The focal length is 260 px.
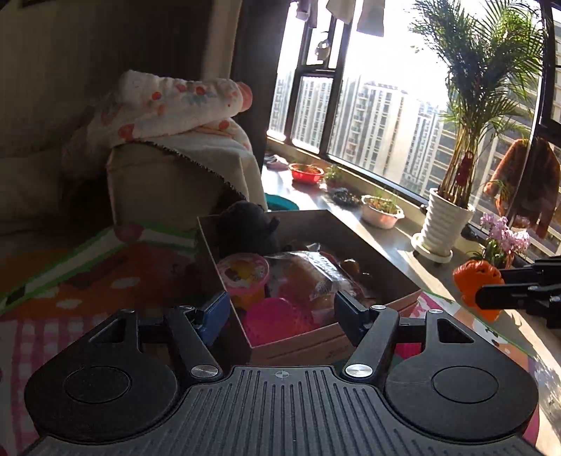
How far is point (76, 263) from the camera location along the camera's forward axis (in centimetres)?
27.1

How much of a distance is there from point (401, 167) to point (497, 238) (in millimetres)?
1212

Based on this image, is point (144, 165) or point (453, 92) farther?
point (453, 92)

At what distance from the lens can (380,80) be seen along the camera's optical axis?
2044 millimetres

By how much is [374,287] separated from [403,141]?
218.2 cm

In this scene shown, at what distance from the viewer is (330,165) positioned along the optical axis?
2.49m

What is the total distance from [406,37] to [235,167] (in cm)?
233.0

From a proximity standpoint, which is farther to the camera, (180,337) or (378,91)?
(378,91)

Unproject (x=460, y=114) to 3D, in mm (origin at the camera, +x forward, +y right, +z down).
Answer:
(1253, 1150, -744)

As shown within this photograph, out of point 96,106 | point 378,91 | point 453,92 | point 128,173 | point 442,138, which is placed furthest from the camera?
point 378,91

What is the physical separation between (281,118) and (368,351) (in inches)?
139.60

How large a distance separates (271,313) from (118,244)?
25.2 cm

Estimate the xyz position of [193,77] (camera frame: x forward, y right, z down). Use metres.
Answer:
(0.656, -0.262, -0.462)

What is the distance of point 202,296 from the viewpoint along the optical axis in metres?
0.28

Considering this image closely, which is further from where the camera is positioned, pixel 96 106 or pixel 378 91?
pixel 378 91

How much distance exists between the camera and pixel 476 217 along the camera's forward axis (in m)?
1.55

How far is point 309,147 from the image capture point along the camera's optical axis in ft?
9.76

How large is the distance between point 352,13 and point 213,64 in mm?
1499

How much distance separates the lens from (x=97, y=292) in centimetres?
24.5

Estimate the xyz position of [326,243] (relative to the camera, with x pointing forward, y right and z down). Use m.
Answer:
(0.384, 0.068, 0.018)

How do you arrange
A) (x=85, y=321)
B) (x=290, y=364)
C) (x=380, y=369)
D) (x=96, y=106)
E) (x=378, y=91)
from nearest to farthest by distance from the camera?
(x=380, y=369)
(x=290, y=364)
(x=85, y=321)
(x=96, y=106)
(x=378, y=91)

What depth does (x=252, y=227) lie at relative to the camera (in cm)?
27.7

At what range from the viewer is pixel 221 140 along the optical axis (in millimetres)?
440
